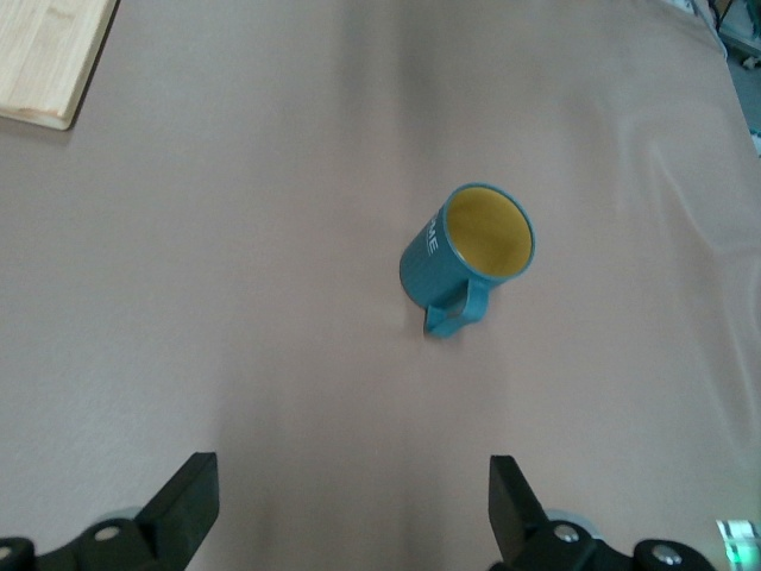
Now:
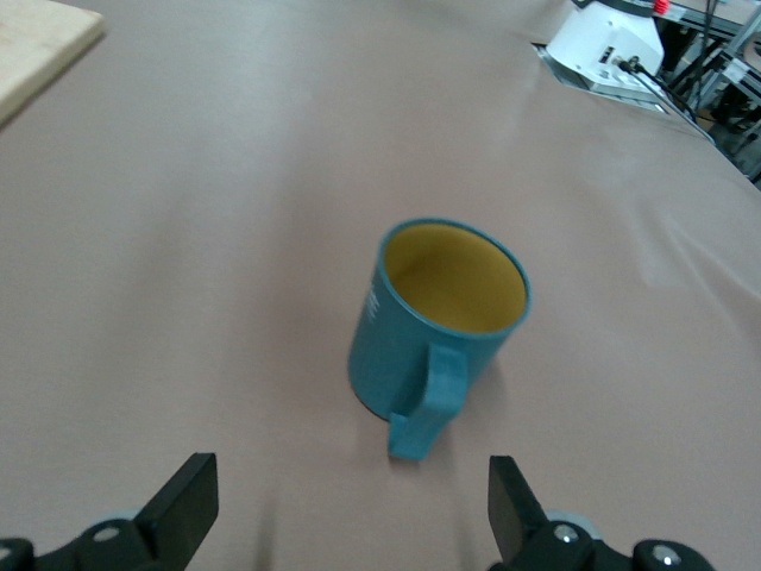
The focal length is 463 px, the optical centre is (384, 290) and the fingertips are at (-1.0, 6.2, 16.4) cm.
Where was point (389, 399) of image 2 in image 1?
[431, 298]
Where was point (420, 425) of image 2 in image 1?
[454, 323]
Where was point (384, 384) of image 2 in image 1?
[429, 290]
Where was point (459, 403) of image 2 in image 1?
[482, 315]
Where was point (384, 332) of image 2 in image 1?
[438, 263]
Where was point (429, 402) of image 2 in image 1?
[464, 314]
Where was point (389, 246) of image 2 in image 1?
[449, 206]
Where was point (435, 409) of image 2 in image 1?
[467, 317]
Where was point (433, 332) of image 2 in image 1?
[472, 274]
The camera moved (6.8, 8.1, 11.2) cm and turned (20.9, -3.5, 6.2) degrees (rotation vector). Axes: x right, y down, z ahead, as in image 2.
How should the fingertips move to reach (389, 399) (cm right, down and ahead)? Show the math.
In image 1: (431, 298)
Lens distortion: small
Without the rotation = (431, 298) rotated by (-20.9, 3.5, -6.2) degrees = (475, 469)
Shift in x = 475 - 389 = 86 px
Pixels from centre = 475 - 384 = 91 px
Depth = (focal length * move right - pixels from centre * move ahead) / shift = (463 * 6.8 - 91 * 11.2) / 86 = (3148.4 - 1019.2) / 86 = 2129.2 / 86 = 24.8 cm
Right of the camera = (x - centre x) * depth / focal length = (389 - 384) * 24.8 / 463 = 0.3 cm
Down from the camera = (y - centre y) * depth / focal length = (399 - 290) * 24.8 / 463 = 5.8 cm
Offset = (right, down, depth) - fingertips = (0.3, 5.8, 24.8) - (-1.0, 6.2, 16.4) = (1.3, -0.4, 8.4) cm
Between the fingers? no
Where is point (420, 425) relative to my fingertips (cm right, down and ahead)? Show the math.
In image 1: (454, 323)
Lens distortion: small
Without the rotation = (454, 323) rotated by (-20.9, 3.5, -6.2) degrees = (505, 496)
Shift in x = 505 - 420 = 85 px
Pixels from centre = 505 - 384 = 121 px
Depth = (focal length * move right - pixels from centre * move ahead) / shift = (463 * 6.8 - 121 * 11.2) / 85 = (3148.4 - 1355.2) / 85 = 1793.2 / 85 = 21.1 cm
Right of the camera = (x - centre x) * depth / focal length = (420 - 384) * 21.1 / 463 = 1.6 cm
Down from the camera = (y - centre y) * depth / focal length = (425 - 290) * 21.1 / 463 = 6.2 cm
Offset = (right, down, depth) - fingertips = (1.6, 6.2, 21.1) - (-1.0, 6.2, 16.4) = (2.6, 0.0, 4.7) cm
Between the fingers? no
